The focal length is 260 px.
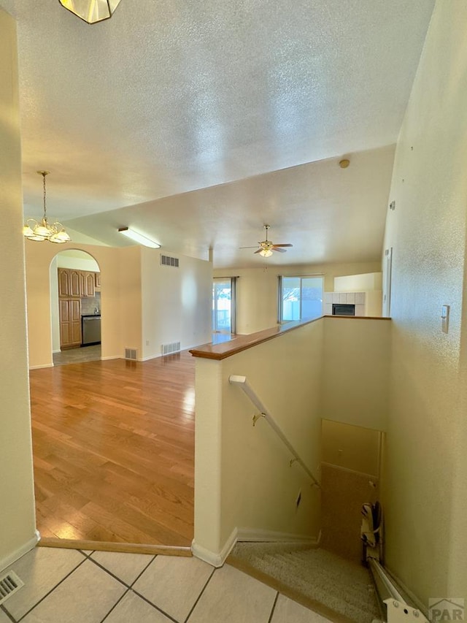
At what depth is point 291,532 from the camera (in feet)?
9.55

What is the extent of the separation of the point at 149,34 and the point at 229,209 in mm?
3943

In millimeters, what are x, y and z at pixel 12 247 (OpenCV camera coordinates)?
(-1116, -324, 1290)

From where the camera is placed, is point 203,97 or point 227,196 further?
point 227,196

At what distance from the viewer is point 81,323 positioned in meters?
7.60

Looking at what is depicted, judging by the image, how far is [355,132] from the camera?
2.57m

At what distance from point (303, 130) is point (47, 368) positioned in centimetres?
593

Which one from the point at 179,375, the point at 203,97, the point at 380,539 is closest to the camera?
the point at 203,97

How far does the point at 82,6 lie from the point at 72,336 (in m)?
7.70

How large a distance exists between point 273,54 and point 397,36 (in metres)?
0.75

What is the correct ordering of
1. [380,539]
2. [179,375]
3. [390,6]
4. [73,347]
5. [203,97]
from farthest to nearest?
[73,347] → [179,375] → [380,539] → [203,97] → [390,6]

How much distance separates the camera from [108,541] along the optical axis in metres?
1.47

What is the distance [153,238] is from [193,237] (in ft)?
4.56

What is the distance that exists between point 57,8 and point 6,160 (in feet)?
2.97

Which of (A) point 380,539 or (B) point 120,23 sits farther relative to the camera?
(A) point 380,539

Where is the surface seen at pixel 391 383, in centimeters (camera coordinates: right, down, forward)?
(195, 88, 315)

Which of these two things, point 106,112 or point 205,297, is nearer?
point 106,112

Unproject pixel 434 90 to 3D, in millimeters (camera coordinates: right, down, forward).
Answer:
(1111, -1218, 1415)

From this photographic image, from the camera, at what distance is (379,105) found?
86.5 inches

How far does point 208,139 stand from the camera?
8.52 ft

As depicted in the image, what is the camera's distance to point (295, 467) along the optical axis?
314 cm

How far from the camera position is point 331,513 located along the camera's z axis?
4902 millimetres

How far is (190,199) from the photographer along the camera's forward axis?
516 centimetres
